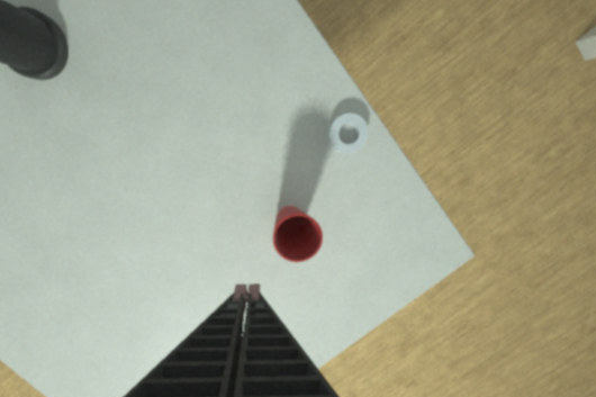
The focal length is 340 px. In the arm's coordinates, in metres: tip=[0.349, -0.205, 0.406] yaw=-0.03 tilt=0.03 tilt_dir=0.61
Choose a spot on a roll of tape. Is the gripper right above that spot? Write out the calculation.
Roll of tape: pixel (359, 135)
Where the gripper would land: (253, 189)
Error right in the image ≈ 0.163 m
Error up in the image ≈ 0.085 m
Image right, in the arm's axes = (cos(yaw), sin(yaw)) = (cos(-0.03), sin(-0.03)) = (1.000, -0.030)
Image up, in the arm's axes = (-sin(yaw), cos(yaw)) = (0.030, 1.000)
Move = error right × image right + error up × image up = 0.163 × (1.000, -0.030) + 0.085 × (0.030, 1.000) = (0.166, 0.080) m
Target = tip + move = (0.349, -0.205) + (0.166, 0.080) = (0.515, -0.125) m
Distance to move = √(0.166² + 0.080²) = 0.184 m
Lined up (within 0.02 m)? 0.184 ≥ 0.02, so no
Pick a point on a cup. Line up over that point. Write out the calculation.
Cup: pixel (296, 235)
Where the gripper would land: (253, 189)
Error right in the image ≈ 0.068 m
Error up in the image ≈ -0.071 m
Image right, in the arm's axes = (cos(yaw), sin(yaw)) = (cos(-0.03), sin(-0.03)) = (1.000, -0.030)
Image up, in the arm's axes = (-sin(yaw), cos(yaw)) = (0.030, 1.000)
Move = error right × image right + error up × image up = 0.068 × (1.000, -0.030) + (-0.071) × (0.030, 1.000) = (0.066, -0.073) m
Target = tip + move = (0.349, -0.205) + (0.066, -0.073) = (0.415, -0.278) m
Distance to move = √(0.066² + (-0.073)²) = 0.098 m
Lined up already (within 0.02 m)? 0.098 ≥ 0.02, so no
